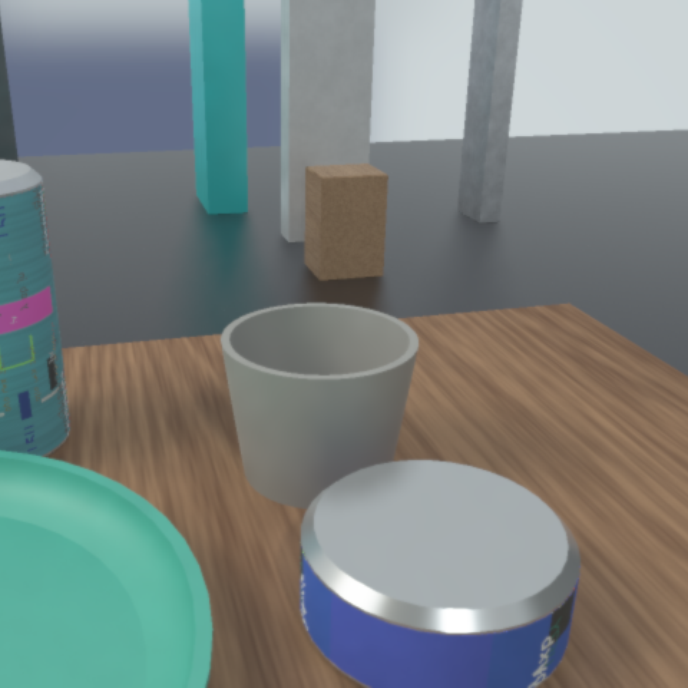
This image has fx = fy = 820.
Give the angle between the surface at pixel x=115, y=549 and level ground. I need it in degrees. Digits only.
28
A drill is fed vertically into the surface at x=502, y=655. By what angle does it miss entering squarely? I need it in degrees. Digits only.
90
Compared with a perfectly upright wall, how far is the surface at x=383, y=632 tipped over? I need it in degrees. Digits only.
0
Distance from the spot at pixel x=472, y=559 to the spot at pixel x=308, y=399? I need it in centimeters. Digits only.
8.5
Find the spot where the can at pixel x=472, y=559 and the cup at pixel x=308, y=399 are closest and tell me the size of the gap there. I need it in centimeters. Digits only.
1.8
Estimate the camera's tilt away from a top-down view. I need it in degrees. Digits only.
67
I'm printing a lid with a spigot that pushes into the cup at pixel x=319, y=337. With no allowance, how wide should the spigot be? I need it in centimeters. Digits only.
7.2
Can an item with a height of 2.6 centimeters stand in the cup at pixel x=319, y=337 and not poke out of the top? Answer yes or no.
Yes
